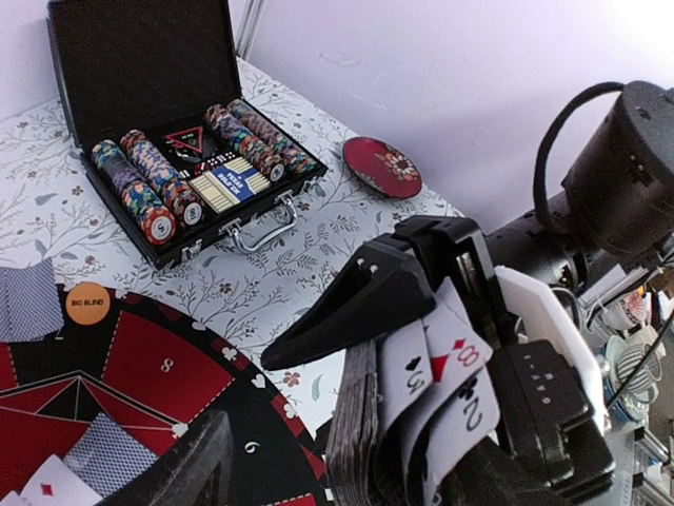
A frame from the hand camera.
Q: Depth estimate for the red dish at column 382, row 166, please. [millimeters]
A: 644
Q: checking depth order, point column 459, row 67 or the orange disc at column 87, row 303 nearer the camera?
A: orange disc at column 87, row 303
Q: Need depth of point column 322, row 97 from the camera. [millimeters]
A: 765
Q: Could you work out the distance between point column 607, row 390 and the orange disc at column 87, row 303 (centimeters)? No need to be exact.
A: 83
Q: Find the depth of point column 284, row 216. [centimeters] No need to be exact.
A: 48
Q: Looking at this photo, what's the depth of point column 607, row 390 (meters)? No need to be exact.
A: 0.51
